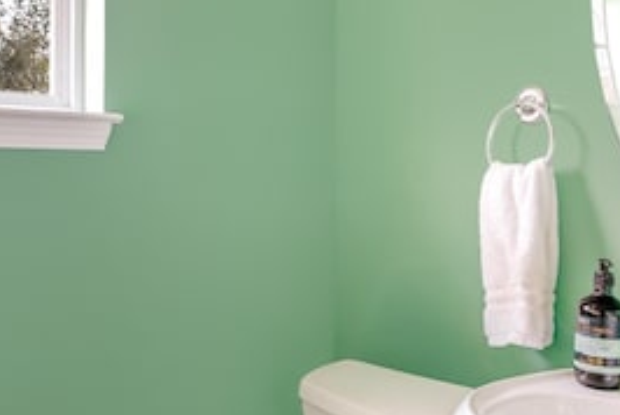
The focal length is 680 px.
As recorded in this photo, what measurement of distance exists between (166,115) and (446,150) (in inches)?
24.8

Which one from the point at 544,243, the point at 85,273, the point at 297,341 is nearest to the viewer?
the point at 544,243

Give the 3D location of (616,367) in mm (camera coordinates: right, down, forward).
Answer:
(477, 246, 1059)

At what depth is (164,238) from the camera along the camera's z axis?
5.10ft

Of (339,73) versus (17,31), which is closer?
(17,31)

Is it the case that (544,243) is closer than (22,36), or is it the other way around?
(544,243)

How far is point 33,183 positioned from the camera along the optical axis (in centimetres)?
140

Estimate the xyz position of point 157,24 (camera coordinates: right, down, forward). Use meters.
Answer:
(-0.34, -0.41, 1.51)

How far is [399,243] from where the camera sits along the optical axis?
5.28 ft

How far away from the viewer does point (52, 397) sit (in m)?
1.44

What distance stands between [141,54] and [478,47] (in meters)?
0.73

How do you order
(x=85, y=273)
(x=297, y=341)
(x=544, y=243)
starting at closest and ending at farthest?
(x=544, y=243) < (x=85, y=273) < (x=297, y=341)

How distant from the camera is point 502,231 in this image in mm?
1242

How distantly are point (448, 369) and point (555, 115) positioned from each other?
59 centimetres

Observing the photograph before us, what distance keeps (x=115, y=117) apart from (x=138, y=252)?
12.0 inches

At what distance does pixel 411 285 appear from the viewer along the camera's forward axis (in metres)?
1.58

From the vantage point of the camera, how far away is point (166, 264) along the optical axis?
1559 mm

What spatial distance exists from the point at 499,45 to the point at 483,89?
0.09 metres

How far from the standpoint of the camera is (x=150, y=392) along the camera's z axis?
1552 millimetres

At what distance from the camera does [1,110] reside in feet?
4.30

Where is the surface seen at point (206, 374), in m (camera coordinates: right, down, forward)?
(-0.24, 0.39, 1.62)

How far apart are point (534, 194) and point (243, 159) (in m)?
0.73

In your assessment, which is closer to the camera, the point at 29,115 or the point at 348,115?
the point at 29,115
